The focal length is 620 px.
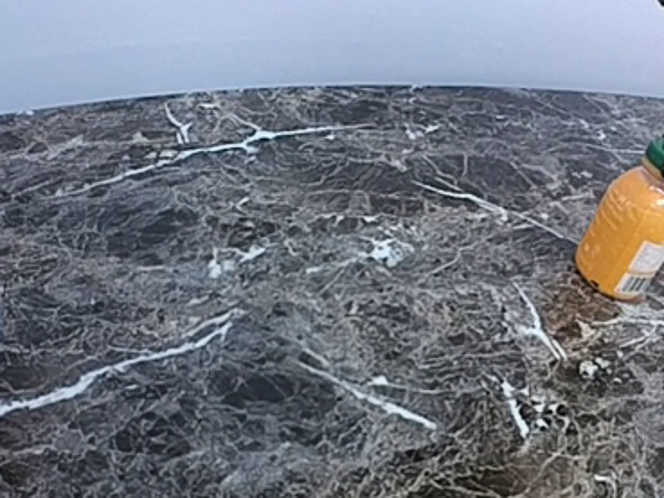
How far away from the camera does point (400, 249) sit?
0.432 m

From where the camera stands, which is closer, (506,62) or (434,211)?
(434,211)

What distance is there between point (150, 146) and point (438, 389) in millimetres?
298

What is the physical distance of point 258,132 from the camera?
51.8cm

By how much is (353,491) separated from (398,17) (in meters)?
0.494

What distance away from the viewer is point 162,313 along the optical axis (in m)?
0.355

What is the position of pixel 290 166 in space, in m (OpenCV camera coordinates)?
(-0.033, -0.066, 0.486)

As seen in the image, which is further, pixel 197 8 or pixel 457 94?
pixel 457 94

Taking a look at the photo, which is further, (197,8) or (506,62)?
(506,62)

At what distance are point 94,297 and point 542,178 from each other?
1.293ft

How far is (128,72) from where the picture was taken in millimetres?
553

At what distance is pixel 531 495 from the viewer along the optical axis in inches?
11.77

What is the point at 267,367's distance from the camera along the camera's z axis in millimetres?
337

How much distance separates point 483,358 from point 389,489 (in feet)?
0.371

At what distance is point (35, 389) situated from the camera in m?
0.301

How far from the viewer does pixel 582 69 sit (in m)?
0.747

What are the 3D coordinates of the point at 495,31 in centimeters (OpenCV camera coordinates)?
(18.7, -25.3, 66.7)
